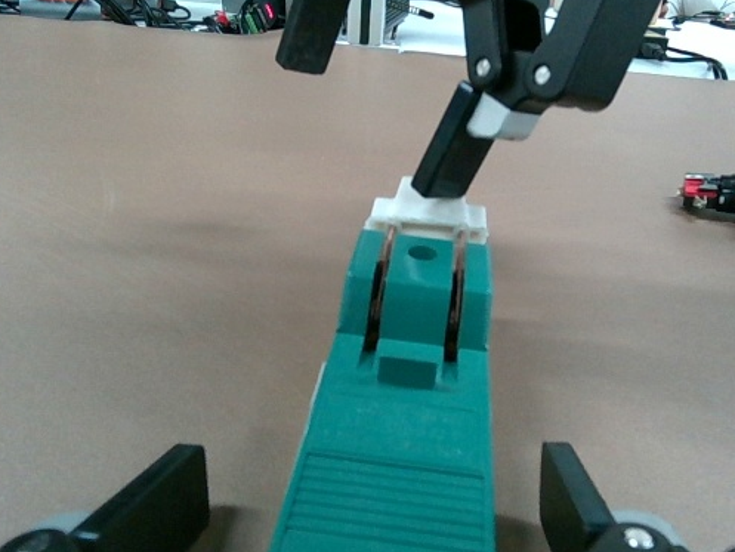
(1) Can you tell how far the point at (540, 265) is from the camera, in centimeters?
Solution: 25.9 cm
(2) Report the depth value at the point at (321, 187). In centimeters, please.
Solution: 32.1 cm
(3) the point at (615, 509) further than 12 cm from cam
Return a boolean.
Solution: true
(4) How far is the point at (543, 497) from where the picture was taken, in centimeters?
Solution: 14.6 cm
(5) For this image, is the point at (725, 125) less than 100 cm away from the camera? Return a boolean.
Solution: true
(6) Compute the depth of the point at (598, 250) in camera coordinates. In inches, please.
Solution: 10.8 in
